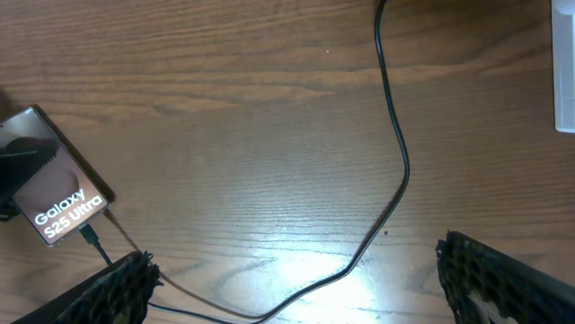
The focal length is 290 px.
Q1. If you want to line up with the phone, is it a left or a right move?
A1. Relative to the end effector, the phone falls on the left.

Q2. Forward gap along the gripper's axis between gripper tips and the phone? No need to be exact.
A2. The fingertips would come level with the phone after a forward move of 23 centimeters.

